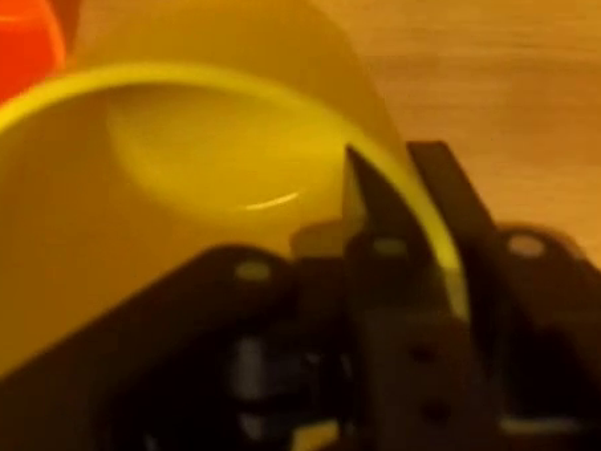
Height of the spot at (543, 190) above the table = 0 millimetres
